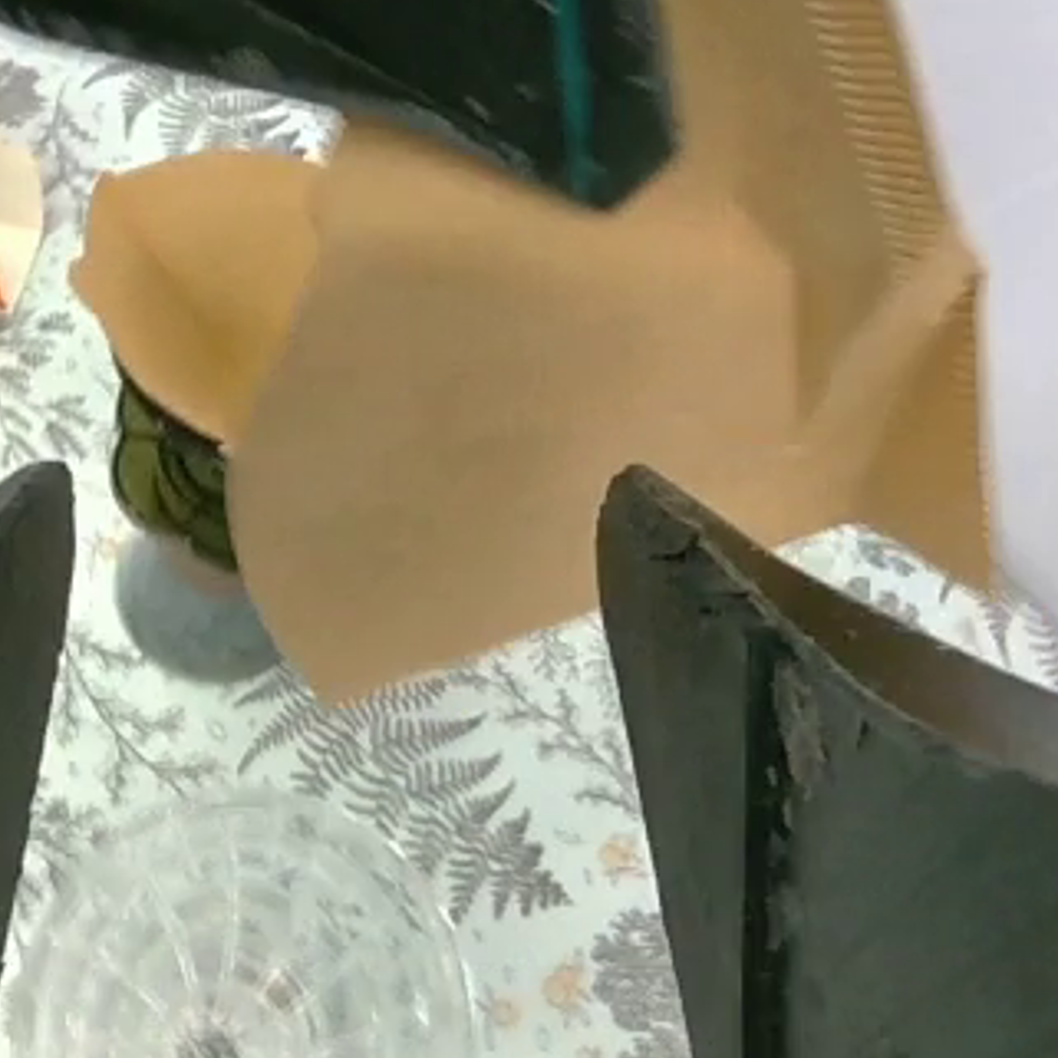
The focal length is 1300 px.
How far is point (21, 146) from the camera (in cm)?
63.7
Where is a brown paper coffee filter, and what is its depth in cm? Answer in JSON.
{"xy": [756, 331], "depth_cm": 15.7}
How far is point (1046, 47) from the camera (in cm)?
54.4
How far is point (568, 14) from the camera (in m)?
0.123
